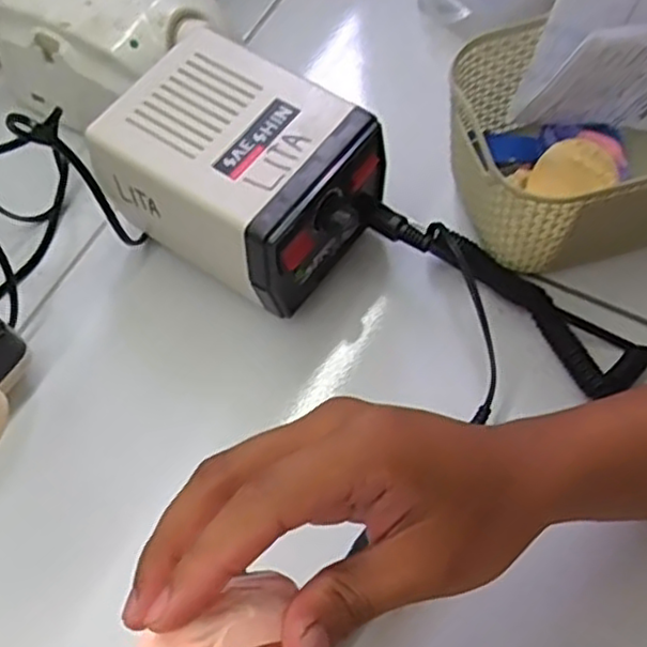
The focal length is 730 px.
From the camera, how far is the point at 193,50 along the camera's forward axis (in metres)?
0.419

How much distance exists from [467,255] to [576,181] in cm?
7.2

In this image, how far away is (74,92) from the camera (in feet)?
1.555

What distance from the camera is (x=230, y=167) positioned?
14.93 inches

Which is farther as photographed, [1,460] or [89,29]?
[89,29]

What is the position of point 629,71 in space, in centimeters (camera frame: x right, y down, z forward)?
(17.0, -13.8, 42.0)

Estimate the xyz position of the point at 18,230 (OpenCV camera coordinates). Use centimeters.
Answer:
(-18.7, -5.5, 46.7)

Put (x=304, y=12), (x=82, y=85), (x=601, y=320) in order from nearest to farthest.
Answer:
(x=601, y=320), (x=82, y=85), (x=304, y=12)

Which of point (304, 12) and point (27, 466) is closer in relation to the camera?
point (27, 466)

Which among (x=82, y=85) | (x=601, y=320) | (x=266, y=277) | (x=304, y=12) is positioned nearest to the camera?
(x=266, y=277)

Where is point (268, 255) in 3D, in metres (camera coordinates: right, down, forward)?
(-0.026, -0.032, 0.365)

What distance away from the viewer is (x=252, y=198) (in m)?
0.369

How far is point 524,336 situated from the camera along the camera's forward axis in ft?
1.358

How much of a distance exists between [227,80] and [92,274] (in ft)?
0.460

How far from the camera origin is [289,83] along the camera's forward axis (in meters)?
0.403

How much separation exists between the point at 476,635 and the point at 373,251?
225 mm

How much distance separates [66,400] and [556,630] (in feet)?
0.985

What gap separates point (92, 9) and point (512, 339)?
0.310m

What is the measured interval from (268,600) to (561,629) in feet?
0.718

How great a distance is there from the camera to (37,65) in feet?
1.564

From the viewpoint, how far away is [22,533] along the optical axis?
1.303 feet

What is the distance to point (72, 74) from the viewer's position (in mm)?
465
